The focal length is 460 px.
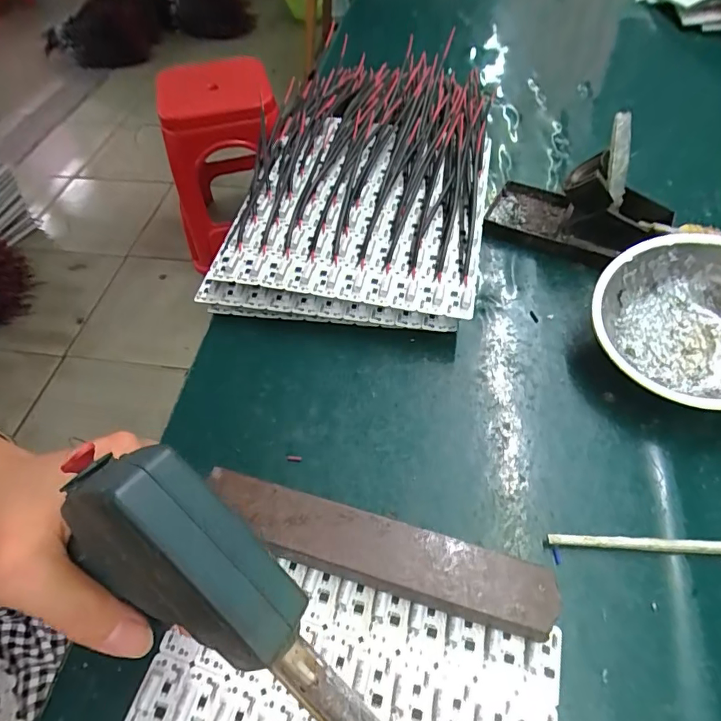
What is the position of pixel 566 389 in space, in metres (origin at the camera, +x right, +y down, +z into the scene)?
(0.145, 0.021, 0.326)

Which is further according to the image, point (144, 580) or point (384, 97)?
point (384, 97)

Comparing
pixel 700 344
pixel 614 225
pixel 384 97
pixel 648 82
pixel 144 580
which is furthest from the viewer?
pixel 648 82

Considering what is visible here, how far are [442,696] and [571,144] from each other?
0.52 meters

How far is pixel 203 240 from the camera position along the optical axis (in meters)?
1.22

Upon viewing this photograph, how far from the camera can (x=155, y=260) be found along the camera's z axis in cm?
133.6

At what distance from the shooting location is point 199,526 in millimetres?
153

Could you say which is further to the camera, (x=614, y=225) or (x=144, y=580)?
(x=614, y=225)

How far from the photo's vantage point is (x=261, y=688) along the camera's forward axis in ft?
0.76

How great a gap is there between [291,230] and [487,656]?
31.5 cm

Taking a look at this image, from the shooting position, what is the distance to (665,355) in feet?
1.09

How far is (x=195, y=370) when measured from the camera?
33.6 cm

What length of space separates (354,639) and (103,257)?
1.39 m

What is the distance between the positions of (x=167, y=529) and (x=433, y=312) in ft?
0.78

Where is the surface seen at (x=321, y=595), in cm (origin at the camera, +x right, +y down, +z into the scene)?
(-2.1, 12.9, 25.3)

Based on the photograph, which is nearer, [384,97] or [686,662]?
[686,662]

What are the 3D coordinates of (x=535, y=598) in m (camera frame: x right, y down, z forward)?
(0.089, 0.121, 0.235)

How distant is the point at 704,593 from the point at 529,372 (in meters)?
0.16

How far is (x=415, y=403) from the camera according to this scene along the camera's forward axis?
1.059 feet

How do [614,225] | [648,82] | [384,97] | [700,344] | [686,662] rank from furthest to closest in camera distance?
[648,82] → [384,97] → [614,225] → [700,344] → [686,662]

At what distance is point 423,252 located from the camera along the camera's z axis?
360mm

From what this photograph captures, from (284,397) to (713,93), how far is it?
577mm

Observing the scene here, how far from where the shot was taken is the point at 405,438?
0.31 meters
